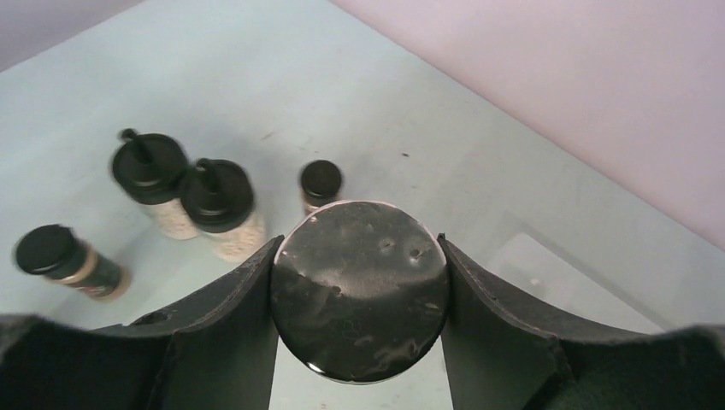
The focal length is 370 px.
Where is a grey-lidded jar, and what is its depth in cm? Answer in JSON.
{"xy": [217, 192], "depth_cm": 30.9}
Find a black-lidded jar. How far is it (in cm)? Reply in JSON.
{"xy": [54, 256], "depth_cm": 27.7}
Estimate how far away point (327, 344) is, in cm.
10.6
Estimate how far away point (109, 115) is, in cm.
46.1
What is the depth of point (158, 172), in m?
0.31
